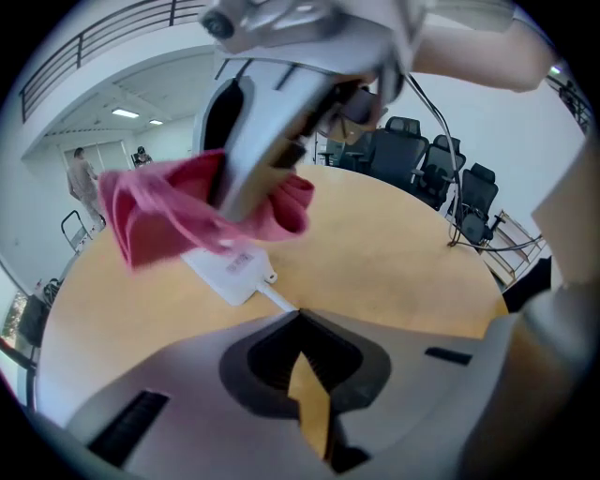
<question>What's the range from the camera to the spot at (396, 148) in meters?</question>
<answer>around 1.37 m</answer>
<question>Checking: how far is the spot at (248, 138) from my camera right now in meters?</question>
<answer>around 0.07 m</answer>
<question>Pick the nearer of the spot at (395, 129) and the spot at (344, 145).</question>
<answer>the spot at (395, 129)</answer>
<question>Based on this photo, what's the distance between the spot at (248, 138) and the spot at (395, 129) in meters?</question>
<answer>around 2.13 m</answer>
